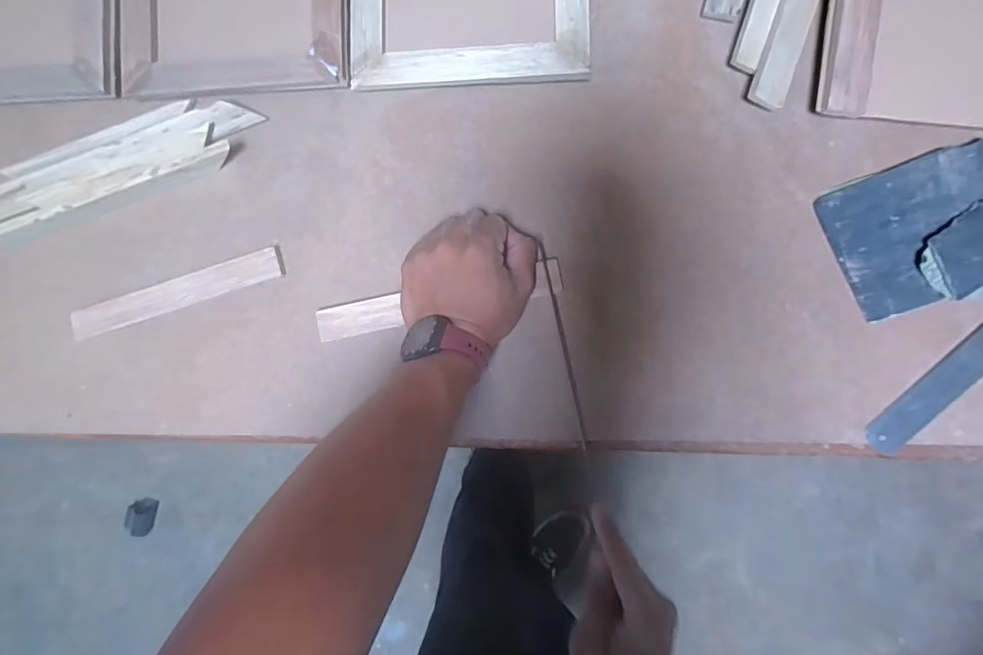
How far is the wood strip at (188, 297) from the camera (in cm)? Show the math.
Edges: (72, 329), (282, 259)
Actual span ≈ 20.1 cm
Span in the image = √((282 - 72)² + (329 - 259)²) = 221 px
Focal length ≈ 480 px
Distance from the camera = focal length · actual span / span in the image = 480 · 20.1 / 221 = 43.7 cm
